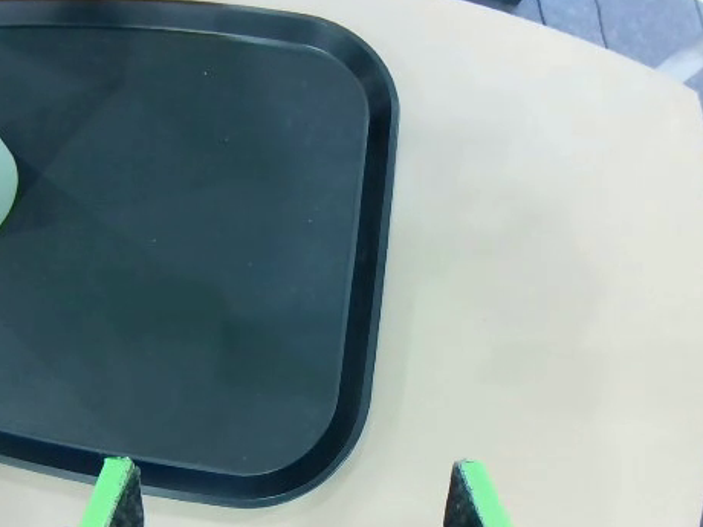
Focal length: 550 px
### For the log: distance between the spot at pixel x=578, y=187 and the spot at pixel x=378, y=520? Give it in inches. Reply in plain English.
The estimated distance from the spot at pixel x=378, y=520 to the spot at pixel x=578, y=187 is 9.0 in.

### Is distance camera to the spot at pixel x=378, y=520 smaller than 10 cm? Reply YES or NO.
NO

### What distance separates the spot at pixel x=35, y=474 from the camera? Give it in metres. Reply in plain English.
The z-distance from the camera to the spot at pixel x=35, y=474 is 0.235 m.

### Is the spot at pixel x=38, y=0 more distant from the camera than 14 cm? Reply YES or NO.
YES

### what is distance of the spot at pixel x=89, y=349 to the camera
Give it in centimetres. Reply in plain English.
The distance between the lens and the spot at pixel x=89, y=349 is 25.1 cm.

